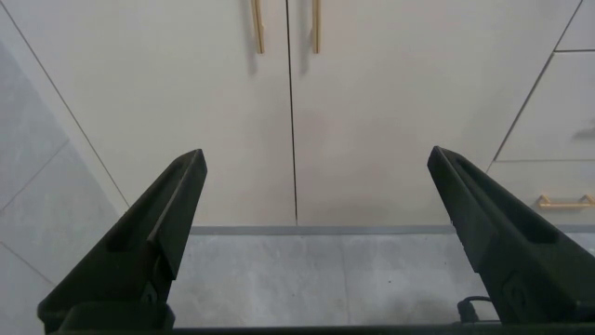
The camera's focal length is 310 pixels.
Along the camera's viewing axis, the double cabinet doors @ <293, 102> is 0.526 metres out.
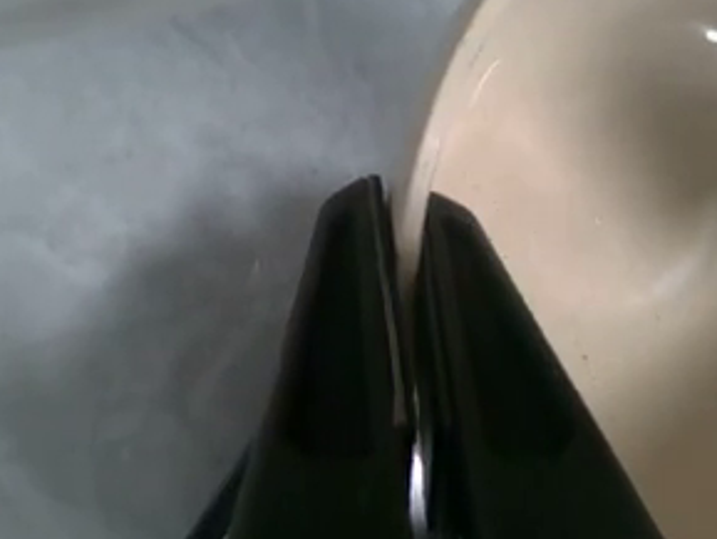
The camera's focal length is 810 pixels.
Along the camera's viewing axis, the spot at pixel <286, 21> is 0.706 metres out.
